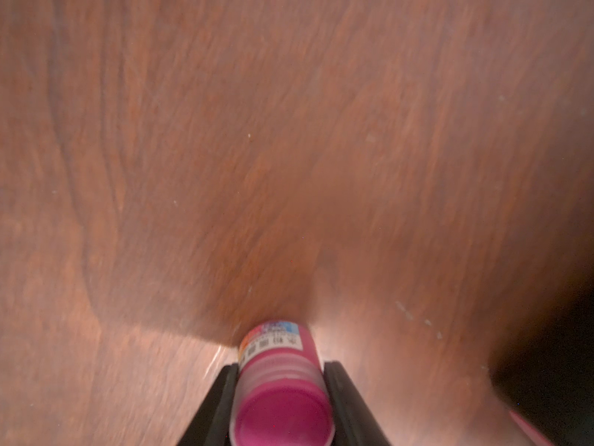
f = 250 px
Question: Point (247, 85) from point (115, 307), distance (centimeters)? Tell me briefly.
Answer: Best guess: 9.2 centimetres.

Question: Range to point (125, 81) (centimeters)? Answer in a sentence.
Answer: The depth is 8.0 centimetres.

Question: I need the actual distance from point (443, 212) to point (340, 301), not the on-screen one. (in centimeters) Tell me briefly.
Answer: Straight line: 5.7 centimetres.

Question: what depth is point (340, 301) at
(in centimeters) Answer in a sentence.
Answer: That's 11.0 centimetres.

